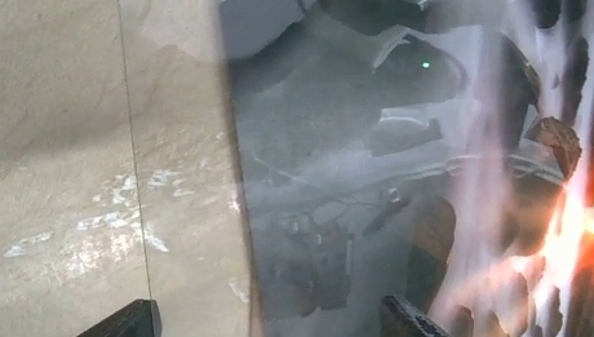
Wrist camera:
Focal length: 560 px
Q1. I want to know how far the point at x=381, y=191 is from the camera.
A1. 24.9 centimetres

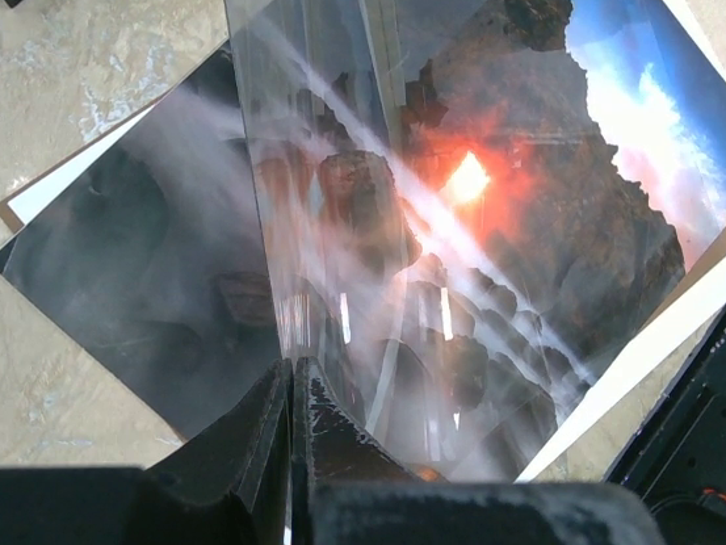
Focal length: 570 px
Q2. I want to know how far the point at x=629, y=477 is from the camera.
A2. 37.3 centimetres

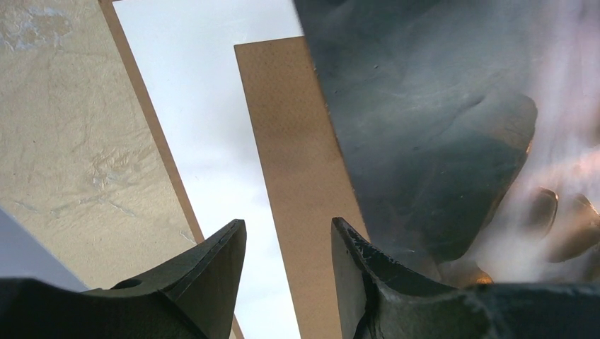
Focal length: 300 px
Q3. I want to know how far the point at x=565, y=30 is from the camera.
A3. 14.0 centimetres

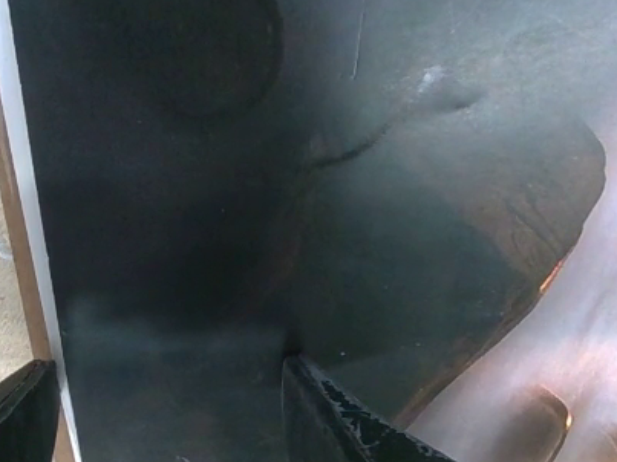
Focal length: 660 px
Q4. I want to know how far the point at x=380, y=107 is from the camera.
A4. 11.9 centimetres

